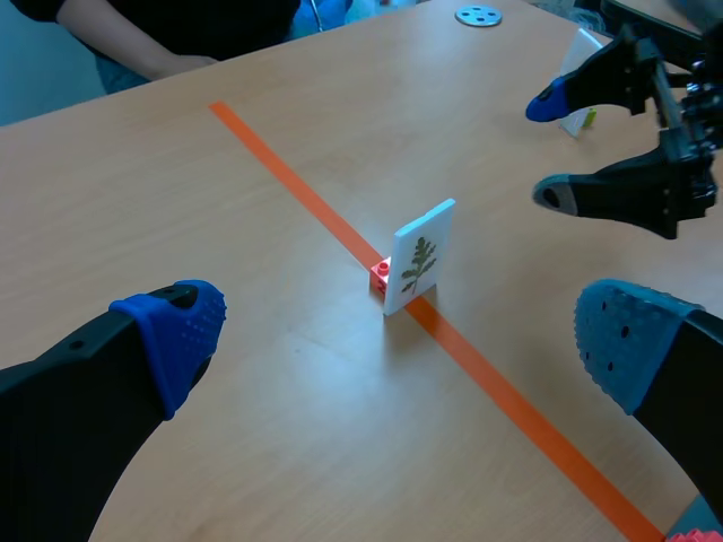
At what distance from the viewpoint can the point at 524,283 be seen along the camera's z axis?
0.375 metres

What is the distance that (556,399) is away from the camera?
1.032ft

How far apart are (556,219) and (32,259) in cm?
47.1

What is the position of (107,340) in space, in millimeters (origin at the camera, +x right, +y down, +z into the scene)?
(-44, 10, 76)

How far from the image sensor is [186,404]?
0.304m

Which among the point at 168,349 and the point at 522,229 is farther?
the point at 522,229

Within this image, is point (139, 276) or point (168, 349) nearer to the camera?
point (168, 349)

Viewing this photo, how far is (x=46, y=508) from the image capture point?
6.4 centimetres

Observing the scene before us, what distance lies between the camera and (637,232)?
41.6 cm

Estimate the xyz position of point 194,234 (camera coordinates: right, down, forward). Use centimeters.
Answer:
(-15.3, -4.1, 39.7)

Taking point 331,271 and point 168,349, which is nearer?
point 168,349

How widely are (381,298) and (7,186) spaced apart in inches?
14.98

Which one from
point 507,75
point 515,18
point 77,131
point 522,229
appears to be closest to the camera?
point 522,229

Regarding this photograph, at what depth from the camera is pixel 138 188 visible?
1.412 feet

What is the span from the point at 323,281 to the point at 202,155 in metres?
0.211

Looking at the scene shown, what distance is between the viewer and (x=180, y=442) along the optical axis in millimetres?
289

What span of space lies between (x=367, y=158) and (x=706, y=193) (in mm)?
303

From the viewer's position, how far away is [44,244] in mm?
385

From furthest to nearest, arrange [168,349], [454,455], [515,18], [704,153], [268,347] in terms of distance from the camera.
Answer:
[515,18], [268,347], [454,455], [704,153], [168,349]

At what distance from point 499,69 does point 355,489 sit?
0.548 m

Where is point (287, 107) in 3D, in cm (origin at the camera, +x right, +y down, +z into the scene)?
(-9.1, -20.2, 51.8)

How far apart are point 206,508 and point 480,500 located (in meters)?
0.168

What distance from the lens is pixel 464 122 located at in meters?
0.512
